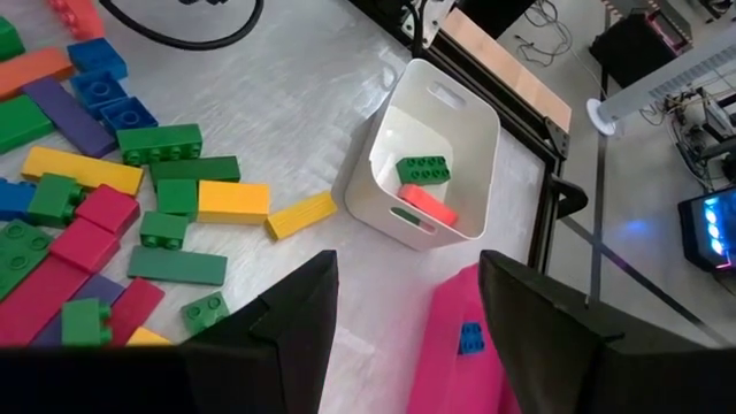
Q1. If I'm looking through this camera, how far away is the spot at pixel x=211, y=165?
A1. The depth is 35 cm.

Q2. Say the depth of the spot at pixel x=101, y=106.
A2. Its depth is about 31 cm.

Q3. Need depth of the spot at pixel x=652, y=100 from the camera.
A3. Depth: 237 cm.

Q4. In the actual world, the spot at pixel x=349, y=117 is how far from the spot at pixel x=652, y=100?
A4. roughly 273 cm

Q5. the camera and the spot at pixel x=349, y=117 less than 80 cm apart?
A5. Yes.

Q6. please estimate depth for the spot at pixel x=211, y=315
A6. Somewhere near 30 cm.

